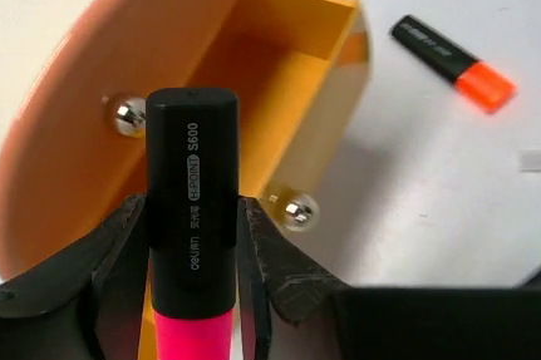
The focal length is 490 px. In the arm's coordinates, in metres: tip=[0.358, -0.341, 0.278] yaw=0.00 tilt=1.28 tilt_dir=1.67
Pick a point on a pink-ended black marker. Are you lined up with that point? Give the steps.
Pink-ended black marker: pixel (191, 123)
Where the gripper would land, going straight down: (193, 208)
Offset right in the picture: about 0.008 m
Offset up in the picture: about 0.017 m
Picture right, in the arm's axes = (cos(yaw), sin(yaw)) = (cos(0.00), sin(0.00)) = (1.000, 0.000)
Picture up, in the arm's axes = (-sin(yaw), cos(yaw)) = (0.000, 1.000)
Move = offset right * picture right + offset up * picture up = 0.008 * (1.000, 0.000) + 0.017 * (0.000, 1.000) = (0.008, 0.017) m
Target = tip + move = (0.358, -0.341) + (0.008, 0.017) = (0.366, -0.324) m
Distance to move = sqrt(0.008^2 + 0.017^2) = 0.019 m
Lined up (within 0.02 m)? 0.019 < 0.02, so yes
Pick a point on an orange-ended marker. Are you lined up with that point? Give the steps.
Orange-ended marker: pixel (473, 78)
Where the gripper would land, going straight down: (193, 208)
Offset right in the picture: about 0.135 m
Offset up in the picture: about 0.153 m
Picture right, in the arm's axes = (cos(yaw), sin(yaw)) = (cos(0.00), sin(0.00)) = (1.000, 0.000)
Picture up, in the arm's axes = (-sin(yaw), cos(yaw)) = (0.000, 1.000)
Move = offset right * picture right + offset up * picture up = 0.135 * (1.000, 0.000) + 0.153 * (0.000, 1.000) = (0.135, 0.153) m
Target = tip + move = (0.358, -0.341) + (0.135, 0.153) = (0.493, -0.188) m
Distance to move = sqrt(0.135^2 + 0.153^2) = 0.204 m
Lined up (within 0.02 m)? 0.204 >= 0.02, so no
